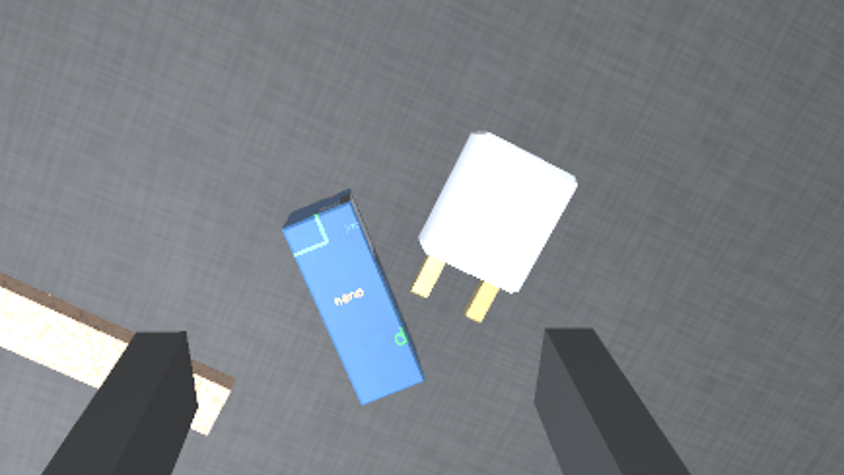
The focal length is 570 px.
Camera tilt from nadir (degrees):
14
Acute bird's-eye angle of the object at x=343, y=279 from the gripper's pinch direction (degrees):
68
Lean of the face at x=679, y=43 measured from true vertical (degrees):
90
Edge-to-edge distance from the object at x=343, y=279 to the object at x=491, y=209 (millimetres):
7
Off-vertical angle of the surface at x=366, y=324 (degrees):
90
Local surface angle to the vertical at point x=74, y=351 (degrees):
90
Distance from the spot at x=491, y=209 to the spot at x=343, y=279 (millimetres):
55
